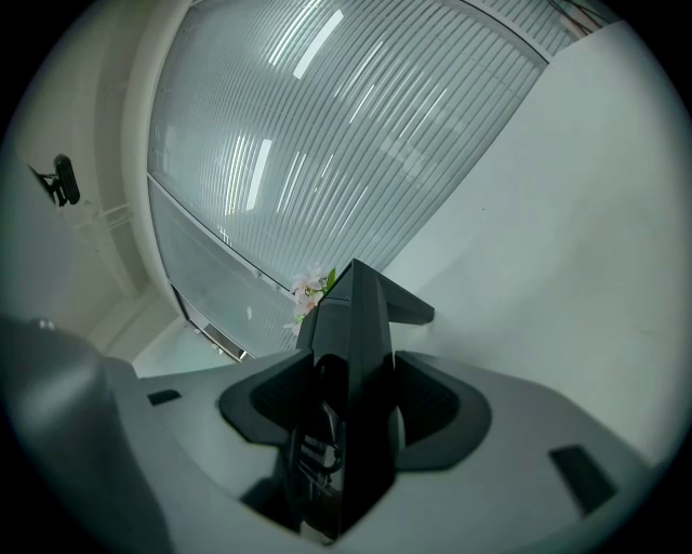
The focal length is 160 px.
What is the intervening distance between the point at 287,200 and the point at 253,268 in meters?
0.327

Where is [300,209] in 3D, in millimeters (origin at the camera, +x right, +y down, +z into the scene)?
(-146, -186, 458)

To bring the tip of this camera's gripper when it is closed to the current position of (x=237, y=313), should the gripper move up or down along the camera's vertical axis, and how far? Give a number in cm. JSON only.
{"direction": "down", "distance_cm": 20.7}

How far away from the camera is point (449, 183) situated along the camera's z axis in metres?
0.320

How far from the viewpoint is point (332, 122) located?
0.316m

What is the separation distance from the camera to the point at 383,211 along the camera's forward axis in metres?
0.403

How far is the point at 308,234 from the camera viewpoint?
1.623 feet

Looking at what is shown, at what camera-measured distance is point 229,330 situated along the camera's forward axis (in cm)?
109.8

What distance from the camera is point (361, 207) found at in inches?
16.27

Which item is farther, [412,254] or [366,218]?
[366,218]

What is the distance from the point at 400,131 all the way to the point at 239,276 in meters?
0.822

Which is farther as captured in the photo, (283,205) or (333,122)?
(283,205)

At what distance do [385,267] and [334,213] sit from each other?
0.710 feet

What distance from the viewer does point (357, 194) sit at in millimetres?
397

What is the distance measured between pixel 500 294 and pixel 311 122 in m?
0.498

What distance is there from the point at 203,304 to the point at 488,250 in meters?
1.605

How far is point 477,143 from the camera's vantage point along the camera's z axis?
0.250 m

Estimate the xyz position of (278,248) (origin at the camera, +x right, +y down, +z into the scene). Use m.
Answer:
(-0.251, -0.083, 0.552)

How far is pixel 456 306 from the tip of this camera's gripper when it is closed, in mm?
119

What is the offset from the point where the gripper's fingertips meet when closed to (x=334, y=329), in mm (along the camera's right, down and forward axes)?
(-4, -9, 13)

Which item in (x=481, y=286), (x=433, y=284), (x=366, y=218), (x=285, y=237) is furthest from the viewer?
(x=285, y=237)

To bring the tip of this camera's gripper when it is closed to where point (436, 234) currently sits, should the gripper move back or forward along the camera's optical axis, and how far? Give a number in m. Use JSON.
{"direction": "forward", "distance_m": 0.173}

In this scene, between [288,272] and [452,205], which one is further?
[288,272]

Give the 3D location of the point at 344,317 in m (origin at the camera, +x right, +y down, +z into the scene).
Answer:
(-0.003, 0.033, 0.116)

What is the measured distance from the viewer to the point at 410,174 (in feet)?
1.109

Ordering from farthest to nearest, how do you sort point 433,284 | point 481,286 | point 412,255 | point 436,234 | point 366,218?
point 366,218
point 412,255
point 436,234
point 433,284
point 481,286

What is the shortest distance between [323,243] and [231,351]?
2.177 metres
